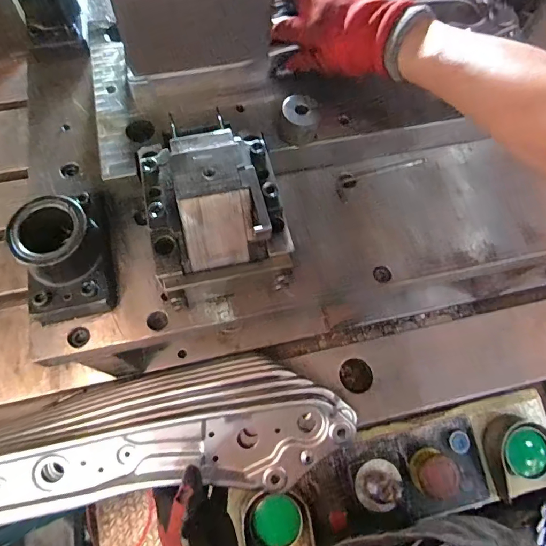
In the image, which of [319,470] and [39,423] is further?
[319,470]

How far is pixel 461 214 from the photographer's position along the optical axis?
1.515 feet

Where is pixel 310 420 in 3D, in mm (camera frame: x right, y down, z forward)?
(47, 186, 521)

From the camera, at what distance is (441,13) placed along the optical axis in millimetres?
483

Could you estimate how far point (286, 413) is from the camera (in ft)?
1.696

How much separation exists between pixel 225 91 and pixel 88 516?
1275 millimetres

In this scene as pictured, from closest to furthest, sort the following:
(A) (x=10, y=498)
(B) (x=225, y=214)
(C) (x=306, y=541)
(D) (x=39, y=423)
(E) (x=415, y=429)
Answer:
(B) (x=225, y=214)
(A) (x=10, y=498)
(D) (x=39, y=423)
(C) (x=306, y=541)
(E) (x=415, y=429)

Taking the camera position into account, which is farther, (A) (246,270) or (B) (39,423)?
(B) (39,423)

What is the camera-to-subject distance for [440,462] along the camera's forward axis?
1.923ft

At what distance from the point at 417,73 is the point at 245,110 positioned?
0.585 ft

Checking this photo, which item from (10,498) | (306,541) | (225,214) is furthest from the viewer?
(306,541)

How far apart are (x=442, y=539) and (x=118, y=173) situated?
40.6 centimetres

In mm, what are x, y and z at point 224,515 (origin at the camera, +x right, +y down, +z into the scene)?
(-59, 286, 485)

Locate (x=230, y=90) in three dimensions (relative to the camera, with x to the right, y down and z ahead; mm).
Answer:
(-49, -208, 441)

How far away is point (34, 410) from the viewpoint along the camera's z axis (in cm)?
58.7

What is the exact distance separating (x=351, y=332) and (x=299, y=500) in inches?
10.18

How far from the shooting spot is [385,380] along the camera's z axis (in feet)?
2.063

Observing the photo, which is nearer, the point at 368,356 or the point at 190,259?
the point at 190,259

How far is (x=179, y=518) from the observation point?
40.3cm

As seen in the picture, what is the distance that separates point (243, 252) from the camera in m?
0.366

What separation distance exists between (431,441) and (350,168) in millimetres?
418

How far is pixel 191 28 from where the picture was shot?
13.3 centimetres

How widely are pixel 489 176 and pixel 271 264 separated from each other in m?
0.282
